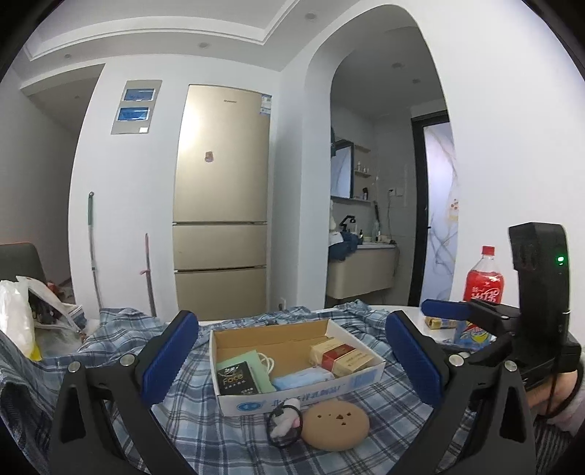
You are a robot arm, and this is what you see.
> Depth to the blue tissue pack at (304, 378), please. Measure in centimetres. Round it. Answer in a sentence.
Relative to the camera, the blue tissue pack at (304, 378) sits at a depth of 27 centimetres.
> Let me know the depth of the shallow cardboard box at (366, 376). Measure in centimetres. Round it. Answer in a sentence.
The estimated depth of the shallow cardboard box at (366, 376) from the camera is 27 centimetres.
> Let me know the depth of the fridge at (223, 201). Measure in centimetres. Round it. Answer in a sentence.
The estimated depth of the fridge at (223, 201) from the camera is 114 centimetres.
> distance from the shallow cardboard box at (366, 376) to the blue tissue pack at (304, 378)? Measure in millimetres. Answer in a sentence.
The actual distance between the shallow cardboard box at (366, 376) and the blue tissue pack at (304, 378) is close to 91 millimetres.
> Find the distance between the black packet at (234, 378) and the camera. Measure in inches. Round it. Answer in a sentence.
The distance from the camera to the black packet at (234, 378) is 10 inches.
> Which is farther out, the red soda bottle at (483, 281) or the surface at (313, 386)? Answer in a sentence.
Of the red soda bottle at (483, 281) and the surface at (313, 386), the one sitting further away is the red soda bottle at (483, 281).
